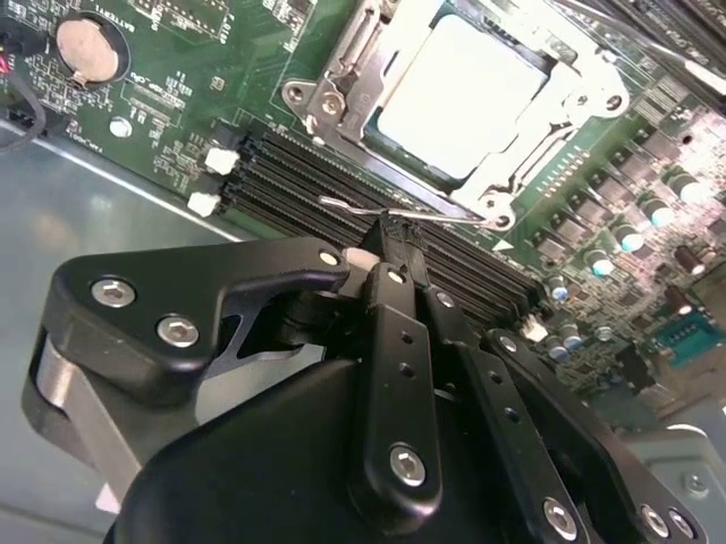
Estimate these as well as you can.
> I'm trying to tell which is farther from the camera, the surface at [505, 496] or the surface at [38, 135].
surface at [38, 135]
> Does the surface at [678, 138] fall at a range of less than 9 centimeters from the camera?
no
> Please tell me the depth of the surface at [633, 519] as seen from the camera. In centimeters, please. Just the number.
7.6
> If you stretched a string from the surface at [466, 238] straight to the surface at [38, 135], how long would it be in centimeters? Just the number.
17.0
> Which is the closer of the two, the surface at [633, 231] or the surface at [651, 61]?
surface at [651, 61]
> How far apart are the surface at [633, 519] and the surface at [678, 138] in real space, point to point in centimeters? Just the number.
13.8
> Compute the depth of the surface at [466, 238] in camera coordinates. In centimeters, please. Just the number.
19.0
